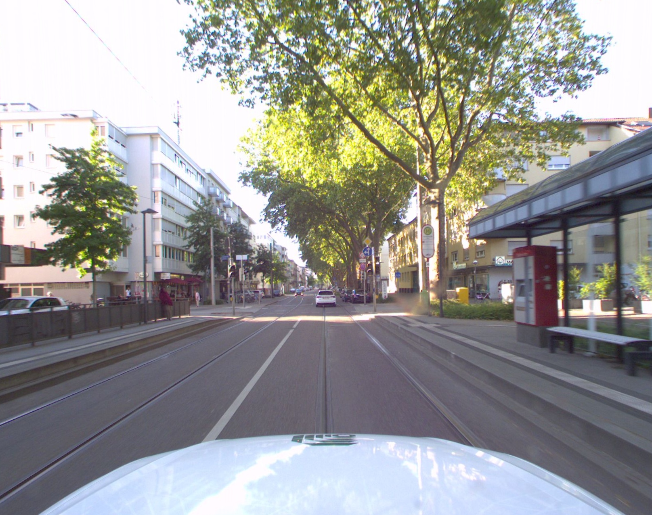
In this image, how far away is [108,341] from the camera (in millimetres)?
9841

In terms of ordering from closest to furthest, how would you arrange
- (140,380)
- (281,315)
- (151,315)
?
1. (140,380)
2. (151,315)
3. (281,315)

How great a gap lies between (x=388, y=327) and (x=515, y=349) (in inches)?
245

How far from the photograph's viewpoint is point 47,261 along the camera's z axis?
19.5 meters

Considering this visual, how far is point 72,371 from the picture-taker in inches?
275

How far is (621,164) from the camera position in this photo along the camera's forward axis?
4.29 metres

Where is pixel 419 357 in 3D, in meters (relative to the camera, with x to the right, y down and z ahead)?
(1.97, 2.11, 8.18)

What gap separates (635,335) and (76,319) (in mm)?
13133

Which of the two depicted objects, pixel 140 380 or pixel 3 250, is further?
pixel 3 250

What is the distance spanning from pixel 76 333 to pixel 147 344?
8.57 feet

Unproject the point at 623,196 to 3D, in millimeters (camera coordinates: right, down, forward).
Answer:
(4465, -884, 6070)

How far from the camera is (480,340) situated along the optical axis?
8492mm

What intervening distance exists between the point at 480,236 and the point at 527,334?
2187mm

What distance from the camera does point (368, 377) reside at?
6.67 metres

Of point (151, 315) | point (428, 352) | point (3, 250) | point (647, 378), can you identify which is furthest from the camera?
point (3, 250)

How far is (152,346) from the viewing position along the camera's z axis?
10.2 metres

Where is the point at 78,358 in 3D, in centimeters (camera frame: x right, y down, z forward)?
(-484, 196, 743)

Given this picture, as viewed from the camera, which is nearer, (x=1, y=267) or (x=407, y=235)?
(x=1, y=267)

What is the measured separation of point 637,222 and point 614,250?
37363 millimetres

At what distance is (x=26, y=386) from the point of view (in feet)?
19.4

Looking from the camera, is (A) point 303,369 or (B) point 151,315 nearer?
(A) point 303,369

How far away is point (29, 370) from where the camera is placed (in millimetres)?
6132

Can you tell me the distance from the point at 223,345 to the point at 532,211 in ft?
27.7
